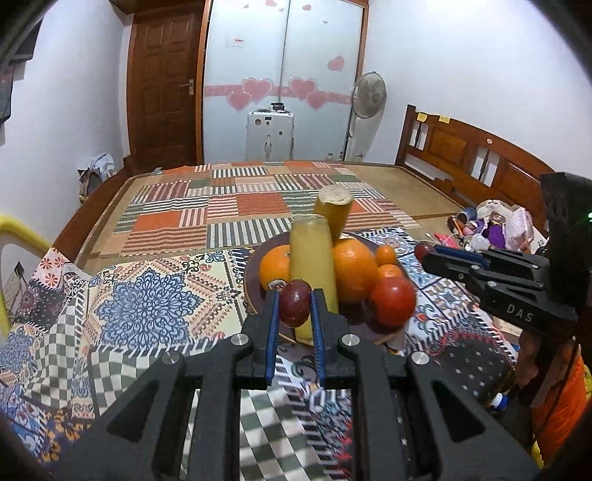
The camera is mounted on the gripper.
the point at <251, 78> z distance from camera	160 cm
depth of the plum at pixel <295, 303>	11 cm
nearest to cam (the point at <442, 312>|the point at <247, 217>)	The point at <442, 312>
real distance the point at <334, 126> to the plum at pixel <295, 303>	232 cm
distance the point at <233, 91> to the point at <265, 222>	158 cm
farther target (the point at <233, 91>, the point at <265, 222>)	The point at <233, 91>
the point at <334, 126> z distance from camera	208 cm
